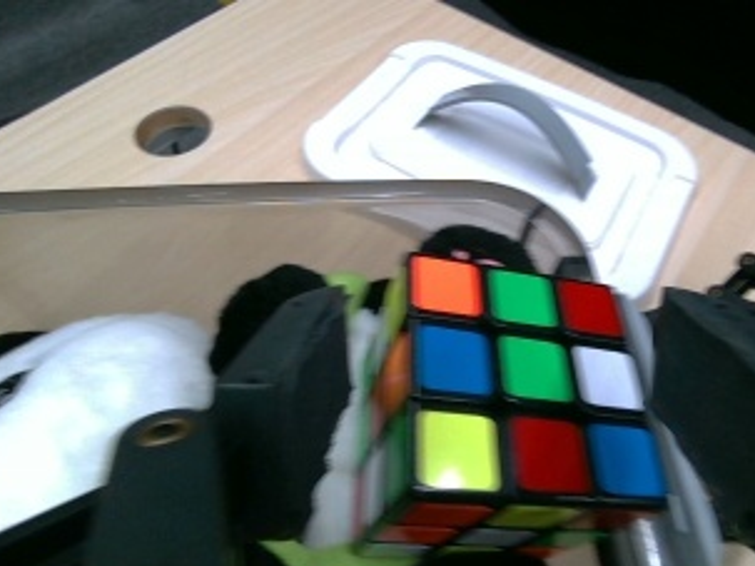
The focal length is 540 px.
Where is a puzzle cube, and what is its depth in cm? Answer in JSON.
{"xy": [512, 467], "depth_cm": 10.8}
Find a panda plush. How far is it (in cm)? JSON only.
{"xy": [46, 392], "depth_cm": 14.7}
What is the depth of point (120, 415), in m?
0.148
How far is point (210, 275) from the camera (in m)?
0.198
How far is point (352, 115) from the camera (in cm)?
37.5
